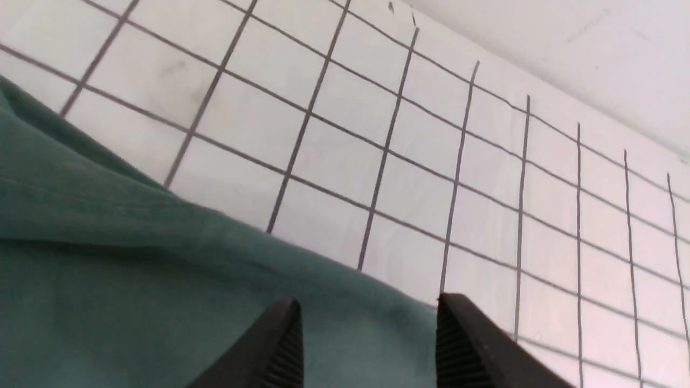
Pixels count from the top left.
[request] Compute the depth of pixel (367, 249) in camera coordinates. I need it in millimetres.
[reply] approx. 253 millimetres
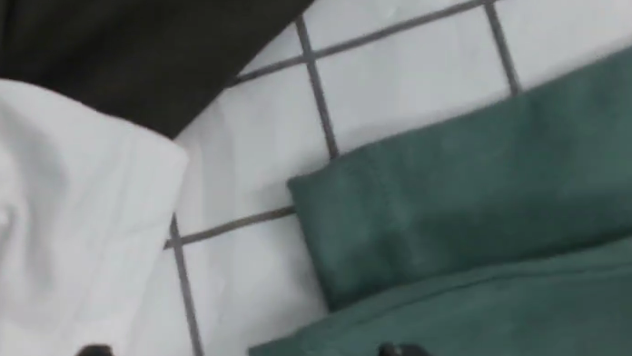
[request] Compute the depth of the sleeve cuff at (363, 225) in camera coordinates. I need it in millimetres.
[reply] approx. 208 millimetres
